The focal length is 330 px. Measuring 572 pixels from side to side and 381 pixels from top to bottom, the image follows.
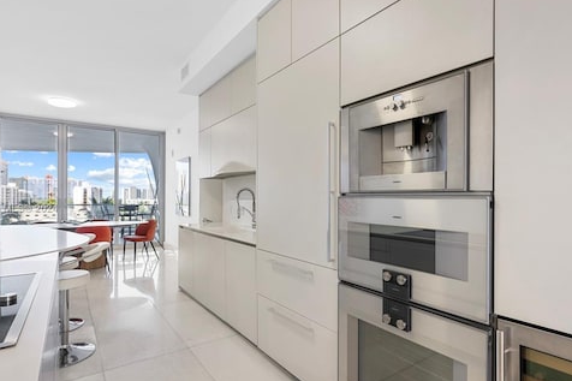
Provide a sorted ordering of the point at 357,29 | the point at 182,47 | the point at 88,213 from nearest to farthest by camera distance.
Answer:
the point at 357,29, the point at 182,47, the point at 88,213

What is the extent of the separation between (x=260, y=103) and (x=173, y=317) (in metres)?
2.24

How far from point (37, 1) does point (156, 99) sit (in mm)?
2874

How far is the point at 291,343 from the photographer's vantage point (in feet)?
6.85

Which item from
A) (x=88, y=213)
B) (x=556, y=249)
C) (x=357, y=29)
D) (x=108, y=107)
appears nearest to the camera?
(x=556, y=249)

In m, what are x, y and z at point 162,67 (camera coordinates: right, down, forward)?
(-1.64, -1.62, 4.51)

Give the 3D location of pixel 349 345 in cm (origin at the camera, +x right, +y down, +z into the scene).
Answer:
(33, 81, 166)

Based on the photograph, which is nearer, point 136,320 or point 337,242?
point 337,242

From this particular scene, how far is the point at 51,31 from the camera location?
3.56 meters

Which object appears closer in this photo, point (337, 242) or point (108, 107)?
point (337, 242)

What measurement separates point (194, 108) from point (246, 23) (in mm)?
3991

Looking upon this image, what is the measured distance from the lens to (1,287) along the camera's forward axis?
117cm

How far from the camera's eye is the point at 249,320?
2.60 meters

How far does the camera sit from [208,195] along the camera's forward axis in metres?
4.37

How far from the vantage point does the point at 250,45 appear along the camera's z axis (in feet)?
10.1

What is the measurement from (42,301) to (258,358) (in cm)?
170

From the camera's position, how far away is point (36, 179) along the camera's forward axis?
7.28 meters

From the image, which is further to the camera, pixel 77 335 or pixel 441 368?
pixel 77 335

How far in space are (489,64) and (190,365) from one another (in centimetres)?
247

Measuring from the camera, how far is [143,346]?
258 cm

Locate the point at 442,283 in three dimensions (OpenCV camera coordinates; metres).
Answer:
(0.62, 0.37, 1.27)

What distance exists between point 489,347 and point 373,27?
145 centimetres

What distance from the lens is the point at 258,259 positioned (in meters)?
2.46
